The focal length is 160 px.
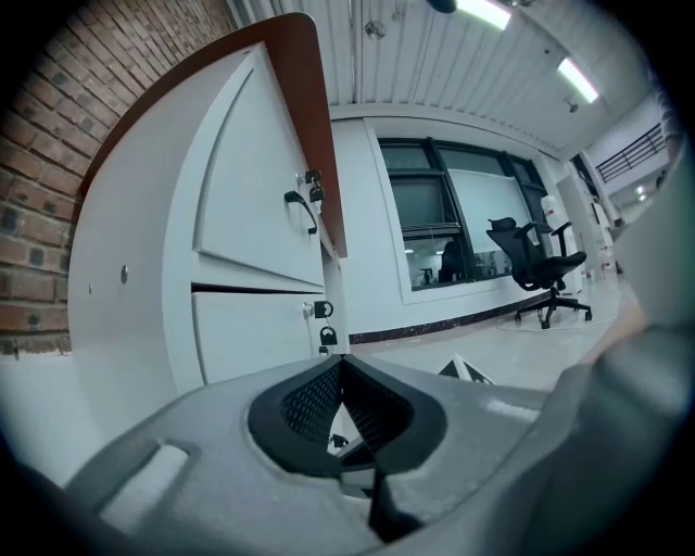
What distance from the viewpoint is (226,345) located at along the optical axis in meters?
0.063

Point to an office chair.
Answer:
[538, 261]

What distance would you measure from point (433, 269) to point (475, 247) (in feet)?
2.220

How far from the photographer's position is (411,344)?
4.140 feet

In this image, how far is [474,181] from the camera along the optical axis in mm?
1836

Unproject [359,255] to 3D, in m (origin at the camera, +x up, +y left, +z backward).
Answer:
(0.184, -0.165, -1.492)

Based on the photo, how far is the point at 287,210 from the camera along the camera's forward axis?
0.540 ft

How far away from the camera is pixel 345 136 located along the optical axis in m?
1.692

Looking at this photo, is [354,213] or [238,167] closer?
[238,167]

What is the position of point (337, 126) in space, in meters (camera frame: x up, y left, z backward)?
(1.974, 0.062, -1.721)

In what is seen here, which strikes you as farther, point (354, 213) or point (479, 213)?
point (479, 213)

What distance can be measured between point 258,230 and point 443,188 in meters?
2.518

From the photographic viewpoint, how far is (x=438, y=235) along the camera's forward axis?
1.774 metres

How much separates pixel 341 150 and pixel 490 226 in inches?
86.49

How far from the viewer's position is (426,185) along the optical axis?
1899mm

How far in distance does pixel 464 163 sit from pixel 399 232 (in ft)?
6.407

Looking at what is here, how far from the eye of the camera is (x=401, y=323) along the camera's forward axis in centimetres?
137.8

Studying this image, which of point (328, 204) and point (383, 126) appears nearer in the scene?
point (328, 204)
